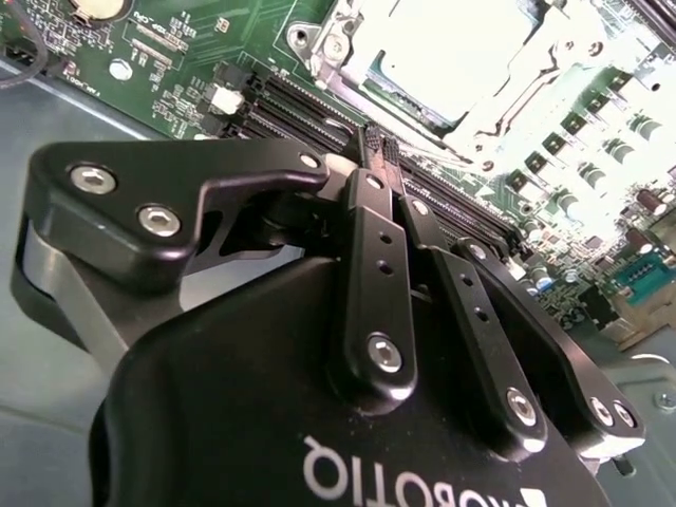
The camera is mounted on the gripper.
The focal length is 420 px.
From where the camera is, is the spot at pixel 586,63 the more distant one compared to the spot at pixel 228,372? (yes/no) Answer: yes
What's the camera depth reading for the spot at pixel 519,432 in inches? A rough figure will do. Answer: 3 inches
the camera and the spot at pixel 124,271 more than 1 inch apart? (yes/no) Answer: yes
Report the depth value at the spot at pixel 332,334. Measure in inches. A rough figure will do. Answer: 3 inches
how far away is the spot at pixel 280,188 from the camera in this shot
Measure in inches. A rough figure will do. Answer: 4 inches
